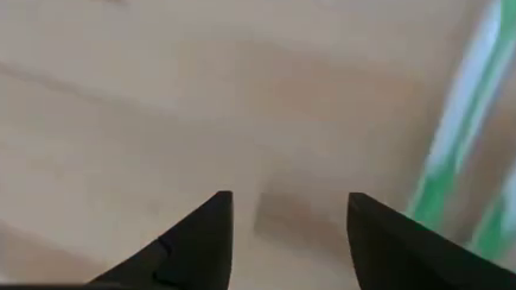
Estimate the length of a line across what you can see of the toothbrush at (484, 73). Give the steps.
Real span: about 1.5 cm
Edge pixels: (461, 63), (500, 81)
Span in pixels = sqrt((500 - 461)^2 + (81 - 63)^2) = 43 px
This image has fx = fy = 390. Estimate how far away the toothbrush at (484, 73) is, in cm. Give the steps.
Depth = focal length * real span / span in pixels = 390 * 1.5 / 43 = 13.6 cm
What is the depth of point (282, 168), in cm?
16.9
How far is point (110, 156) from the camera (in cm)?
19.3
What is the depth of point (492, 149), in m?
0.144
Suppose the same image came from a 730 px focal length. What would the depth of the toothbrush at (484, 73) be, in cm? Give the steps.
Depth = focal length * real span / span in pixels = 730 * 1.5 / 43 = 25.5 cm
